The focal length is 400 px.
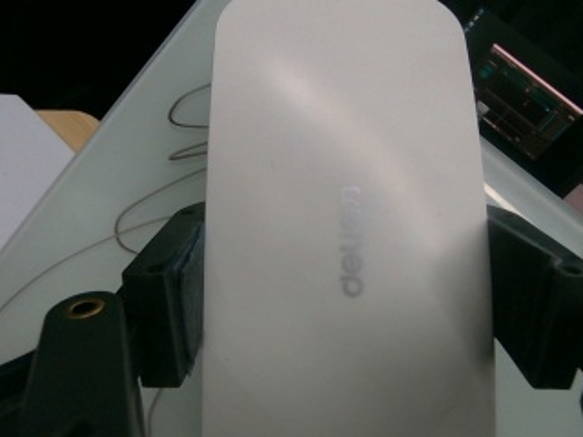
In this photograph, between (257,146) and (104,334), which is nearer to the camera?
(104,334)

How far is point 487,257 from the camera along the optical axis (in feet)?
0.27

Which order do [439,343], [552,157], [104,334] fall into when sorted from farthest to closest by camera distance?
1. [552,157]
2. [439,343]
3. [104,334]

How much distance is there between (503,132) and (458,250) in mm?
1710

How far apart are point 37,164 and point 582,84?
1.73 meters

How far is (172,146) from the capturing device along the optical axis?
0.15 metres

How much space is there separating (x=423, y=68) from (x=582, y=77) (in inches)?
73.33

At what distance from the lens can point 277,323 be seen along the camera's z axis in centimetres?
8.3

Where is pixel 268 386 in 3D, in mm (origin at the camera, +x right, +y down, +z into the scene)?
(-5, 35, 83)

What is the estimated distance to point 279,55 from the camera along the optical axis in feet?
0.29

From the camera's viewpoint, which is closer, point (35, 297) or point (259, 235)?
point (259, 235)

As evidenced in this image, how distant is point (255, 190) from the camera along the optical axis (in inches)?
3.38

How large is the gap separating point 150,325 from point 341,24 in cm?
7.6

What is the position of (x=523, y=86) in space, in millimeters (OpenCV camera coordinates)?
(908, -517, 1496)

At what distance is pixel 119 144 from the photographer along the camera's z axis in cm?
15.5

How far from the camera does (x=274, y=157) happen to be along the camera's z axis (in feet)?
0.28

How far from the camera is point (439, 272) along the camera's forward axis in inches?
3.24

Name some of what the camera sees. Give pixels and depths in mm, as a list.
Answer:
- eraser [345,219]: 84 mm
